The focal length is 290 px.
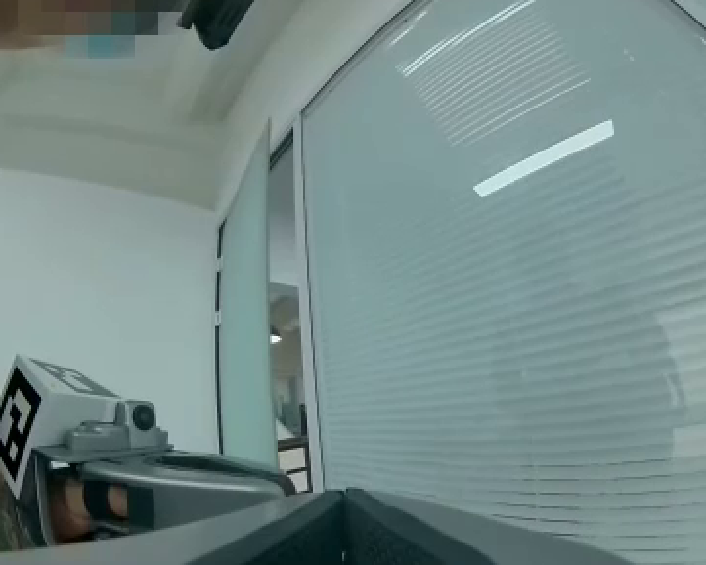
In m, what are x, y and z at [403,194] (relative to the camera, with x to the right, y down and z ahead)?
(0.121, -0.212, 0.709)

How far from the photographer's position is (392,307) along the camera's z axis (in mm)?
665

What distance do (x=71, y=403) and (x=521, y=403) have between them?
544 millimetres

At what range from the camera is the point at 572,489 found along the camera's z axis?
12.46 inches

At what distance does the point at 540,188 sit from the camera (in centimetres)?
46.7

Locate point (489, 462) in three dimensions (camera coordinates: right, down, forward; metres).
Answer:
(0.242, 0.301, 0.423)

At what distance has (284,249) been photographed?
41.59 inches

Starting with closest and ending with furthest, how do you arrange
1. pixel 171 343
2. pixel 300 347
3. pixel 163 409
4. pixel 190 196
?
pixel 300 347 → pixel 163 409 → pixel 171 343 → pixel 190 196

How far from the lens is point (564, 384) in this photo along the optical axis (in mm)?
377

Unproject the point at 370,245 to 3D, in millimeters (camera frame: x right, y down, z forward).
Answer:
(45, -95, 758)

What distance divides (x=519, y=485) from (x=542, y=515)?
0.06 metres

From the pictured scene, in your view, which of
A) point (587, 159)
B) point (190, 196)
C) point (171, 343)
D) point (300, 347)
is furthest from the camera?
point (190, 196)

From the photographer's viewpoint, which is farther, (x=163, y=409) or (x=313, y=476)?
(x=163, y=409)

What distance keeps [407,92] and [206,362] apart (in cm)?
153.3

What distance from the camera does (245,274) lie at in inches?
44.24

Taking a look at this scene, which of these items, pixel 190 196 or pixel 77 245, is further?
pixel 190 196

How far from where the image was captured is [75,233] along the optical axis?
52.01 inches

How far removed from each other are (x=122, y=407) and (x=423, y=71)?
93.9 cm

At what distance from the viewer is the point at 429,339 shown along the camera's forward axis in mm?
577

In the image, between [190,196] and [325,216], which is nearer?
[325,216]

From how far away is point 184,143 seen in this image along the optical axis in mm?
2007

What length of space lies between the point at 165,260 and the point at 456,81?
5.439ft

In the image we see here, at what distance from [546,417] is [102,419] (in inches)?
21.07
